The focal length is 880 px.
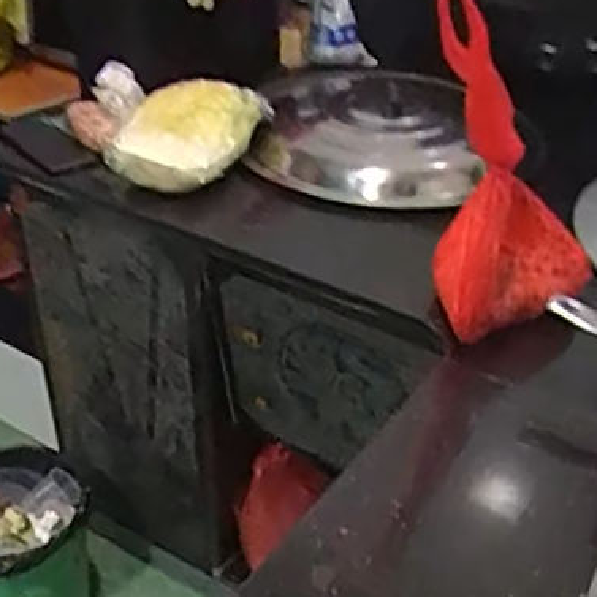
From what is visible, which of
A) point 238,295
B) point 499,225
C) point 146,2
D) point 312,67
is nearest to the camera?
point 499,225

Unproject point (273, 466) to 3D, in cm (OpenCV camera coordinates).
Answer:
(-3.9, 26.1, 136.8)

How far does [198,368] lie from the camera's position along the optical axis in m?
1.26

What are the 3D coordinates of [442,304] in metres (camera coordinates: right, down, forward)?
(0.157, 0.007, 0.952)

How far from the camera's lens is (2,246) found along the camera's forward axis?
1836 mm

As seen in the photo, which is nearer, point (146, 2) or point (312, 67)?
point (146, 2)

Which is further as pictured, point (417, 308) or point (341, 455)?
point (341, 455)

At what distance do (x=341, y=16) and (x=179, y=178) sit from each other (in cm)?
46.7

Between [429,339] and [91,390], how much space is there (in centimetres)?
64.8

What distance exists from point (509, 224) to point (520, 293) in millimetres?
78

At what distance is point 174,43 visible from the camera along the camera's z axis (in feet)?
4.24

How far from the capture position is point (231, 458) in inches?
52.35

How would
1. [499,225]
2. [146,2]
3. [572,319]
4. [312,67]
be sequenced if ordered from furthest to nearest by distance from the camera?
[312,67] → [146,2] → [499,225] → [572,319]

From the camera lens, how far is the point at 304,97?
1427mm

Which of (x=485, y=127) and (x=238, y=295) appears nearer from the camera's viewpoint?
(x=485, y=127)

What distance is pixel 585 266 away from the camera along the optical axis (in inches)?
36.60

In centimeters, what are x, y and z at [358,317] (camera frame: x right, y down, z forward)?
(6.9, 2.2, 101.0)

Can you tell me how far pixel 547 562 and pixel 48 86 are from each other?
1060mm

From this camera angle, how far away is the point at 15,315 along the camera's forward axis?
1748 mm

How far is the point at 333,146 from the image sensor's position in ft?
3.95

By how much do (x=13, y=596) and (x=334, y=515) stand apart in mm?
826

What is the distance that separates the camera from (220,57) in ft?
4.22

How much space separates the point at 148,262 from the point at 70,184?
13.7 centimetres
